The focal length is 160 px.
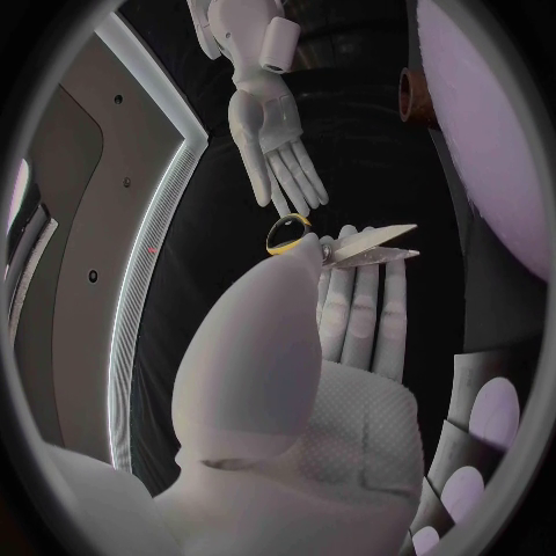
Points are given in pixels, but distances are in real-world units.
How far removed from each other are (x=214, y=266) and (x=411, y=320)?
2.997 feet

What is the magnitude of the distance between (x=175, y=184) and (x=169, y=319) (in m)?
0.97

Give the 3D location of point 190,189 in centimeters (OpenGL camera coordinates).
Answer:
(-80.7, 63.8, -120.1)

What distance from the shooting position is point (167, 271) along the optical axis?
101.4 cm

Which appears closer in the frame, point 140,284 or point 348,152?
point 348,152

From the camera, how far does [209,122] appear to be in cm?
117.2

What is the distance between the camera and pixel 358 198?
0.58 metres

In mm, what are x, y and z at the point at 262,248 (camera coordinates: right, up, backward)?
(-81, 108, -720)

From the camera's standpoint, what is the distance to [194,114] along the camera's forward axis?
3.457 feet

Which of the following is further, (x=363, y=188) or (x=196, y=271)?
(x=196, y=271)

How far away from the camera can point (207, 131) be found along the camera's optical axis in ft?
4.10

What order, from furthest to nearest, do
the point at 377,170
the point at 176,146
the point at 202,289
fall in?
the point at 176,146 > the point at 202,289 > the point at 377,170

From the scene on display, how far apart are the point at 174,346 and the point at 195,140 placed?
1.48 metres

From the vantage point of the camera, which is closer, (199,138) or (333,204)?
(333,204)

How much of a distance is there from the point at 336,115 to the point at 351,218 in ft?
2.18

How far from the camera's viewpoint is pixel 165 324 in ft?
2.88

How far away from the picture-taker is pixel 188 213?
1.09 m

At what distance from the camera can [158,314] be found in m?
0.94

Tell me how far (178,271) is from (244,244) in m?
0.56

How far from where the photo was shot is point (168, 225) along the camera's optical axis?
1.18 metres

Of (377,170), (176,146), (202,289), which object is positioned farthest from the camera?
(176,146)

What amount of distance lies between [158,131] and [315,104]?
4.235 feet

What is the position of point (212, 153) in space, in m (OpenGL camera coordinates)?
(-0.636, 0.939, -1.230)
